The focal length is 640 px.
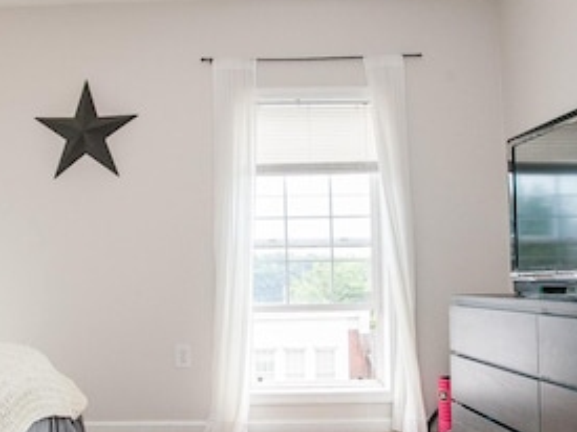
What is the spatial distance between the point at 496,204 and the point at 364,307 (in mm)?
959

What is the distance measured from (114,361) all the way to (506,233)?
2371 millimetres

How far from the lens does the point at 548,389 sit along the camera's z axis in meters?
2.30

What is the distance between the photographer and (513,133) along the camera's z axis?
3781mm

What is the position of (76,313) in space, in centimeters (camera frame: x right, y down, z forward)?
(-123, 57, 352)

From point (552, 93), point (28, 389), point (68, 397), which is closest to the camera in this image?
point (28, 389)

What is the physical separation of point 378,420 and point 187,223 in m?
1.56

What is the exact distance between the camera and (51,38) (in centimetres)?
368

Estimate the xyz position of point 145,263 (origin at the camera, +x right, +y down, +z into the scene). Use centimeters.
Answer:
(-83, 28, 359)

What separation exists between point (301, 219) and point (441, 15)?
1.44 meters

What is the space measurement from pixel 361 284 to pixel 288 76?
4.24 ft

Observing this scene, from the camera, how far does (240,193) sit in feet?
11.9

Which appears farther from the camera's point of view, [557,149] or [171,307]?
[171,307]

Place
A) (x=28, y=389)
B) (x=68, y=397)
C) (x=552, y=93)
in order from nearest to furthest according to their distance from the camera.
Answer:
1. (x=28, y=389)
2. (x=68, y=397)
3. (x=552, y=93)

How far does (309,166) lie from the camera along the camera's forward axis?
379cm

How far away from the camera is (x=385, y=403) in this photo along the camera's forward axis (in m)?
3.65

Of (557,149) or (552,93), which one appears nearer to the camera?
(557,149)

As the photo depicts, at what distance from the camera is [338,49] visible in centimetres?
383

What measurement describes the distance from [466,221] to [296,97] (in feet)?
3.98

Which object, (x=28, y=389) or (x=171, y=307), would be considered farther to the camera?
(x=171, y=307)

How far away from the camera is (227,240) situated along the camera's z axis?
11.7 feet

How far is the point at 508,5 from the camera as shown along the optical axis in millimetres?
3841

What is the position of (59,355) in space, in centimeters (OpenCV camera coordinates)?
(-132, 80, 348)
